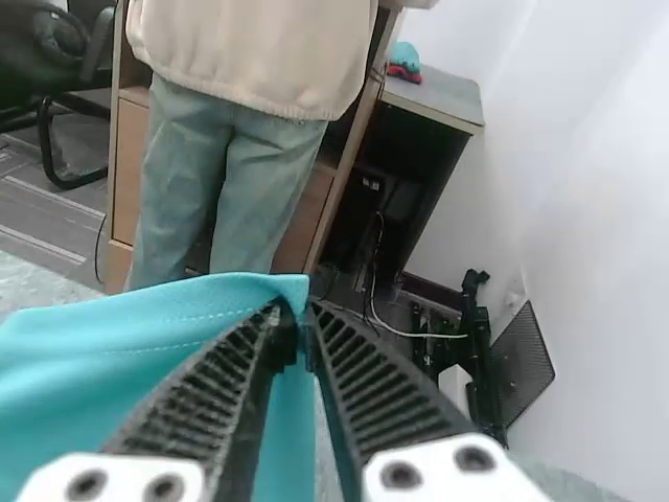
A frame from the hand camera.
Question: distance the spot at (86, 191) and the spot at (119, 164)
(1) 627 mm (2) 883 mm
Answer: (1)

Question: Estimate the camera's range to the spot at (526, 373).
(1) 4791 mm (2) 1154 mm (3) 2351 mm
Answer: (2)

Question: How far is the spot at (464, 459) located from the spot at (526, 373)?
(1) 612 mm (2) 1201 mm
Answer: (2)

